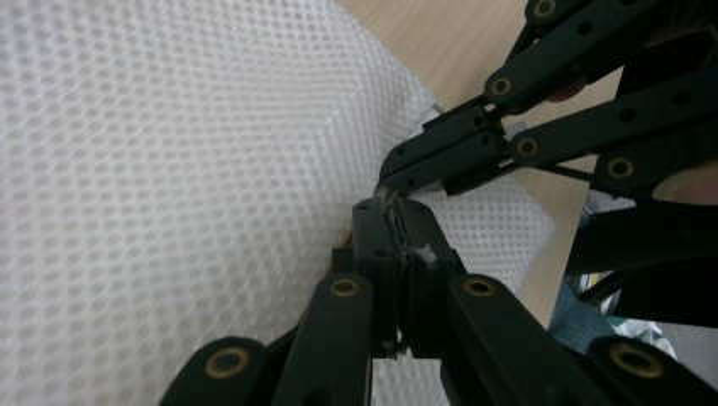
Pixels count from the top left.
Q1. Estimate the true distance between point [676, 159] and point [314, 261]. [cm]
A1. ~10.1 cm

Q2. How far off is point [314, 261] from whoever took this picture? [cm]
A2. ~12.3 cm

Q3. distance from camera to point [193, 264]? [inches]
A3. ~4.2 in

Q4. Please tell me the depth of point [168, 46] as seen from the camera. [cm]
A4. ~11.5 cm

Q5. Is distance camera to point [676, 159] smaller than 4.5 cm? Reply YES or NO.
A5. NO

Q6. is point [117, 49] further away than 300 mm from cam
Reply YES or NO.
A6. NO

